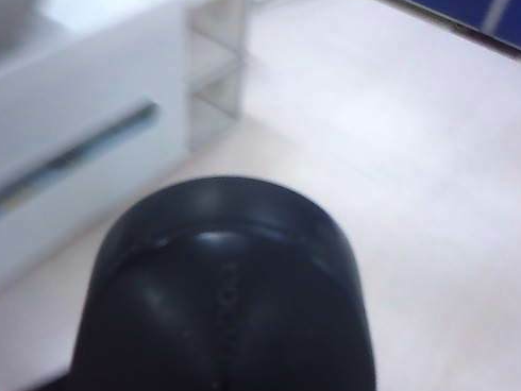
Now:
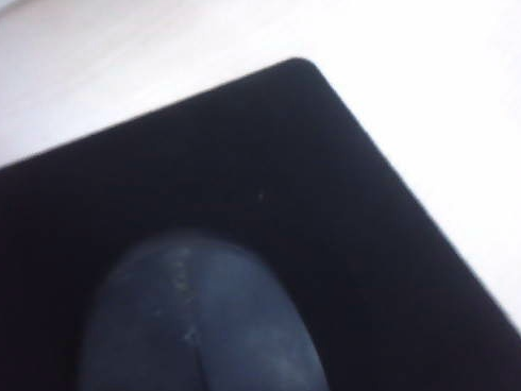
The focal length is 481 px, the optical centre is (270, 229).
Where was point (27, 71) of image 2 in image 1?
[54, 311]
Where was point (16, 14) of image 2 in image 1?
[45, 267]
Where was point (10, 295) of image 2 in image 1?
out of view
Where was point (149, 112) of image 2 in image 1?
hidden
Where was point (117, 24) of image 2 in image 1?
hidden
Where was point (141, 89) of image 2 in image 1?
hidden
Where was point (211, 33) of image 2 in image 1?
hidden
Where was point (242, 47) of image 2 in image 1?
hidden
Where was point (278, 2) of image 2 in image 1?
hidden
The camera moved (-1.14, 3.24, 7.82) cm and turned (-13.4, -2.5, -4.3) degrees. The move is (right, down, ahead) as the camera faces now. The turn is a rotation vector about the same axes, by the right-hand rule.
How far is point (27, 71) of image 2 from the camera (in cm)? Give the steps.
Same point in image 1: (54, 311)
Lens distortion: small
Without the rotation = (54, 311) rotated by (13.4, 2.5, 4.3) degrees = (79, 182)
Disparity in y = 182 - 71 = 111 px
Pixels from centre = 182 - 229 = -47 px
Depth = (focal length * move down - pixels from centre * move ahead) / disparity = (481 * 3.24 - (-47) * 7.82) / 111 = (1558.44 - (-367.54)) / 111 = 1925.98 / 111 = 17.4 cm
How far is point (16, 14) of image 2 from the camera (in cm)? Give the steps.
Same point in image 1: (45, 267)
Lens distortion: small
Without the rotation = (45, 267) rotated by (13.4, 2.5, 4.3) degrees = (69, 138)
Disparity in y = 138 - 14 = 124 px
Pixels from centre = 138 - 229 = -91 px
Depth = (focal length * move down - pixels from centre * move ahead) / disparity = (481 * 3.24 - (-91) * 7.82) / 124 = (1558.44 - (-711.62)) / 124 = 2270.06 / 124 = 18.3 cm
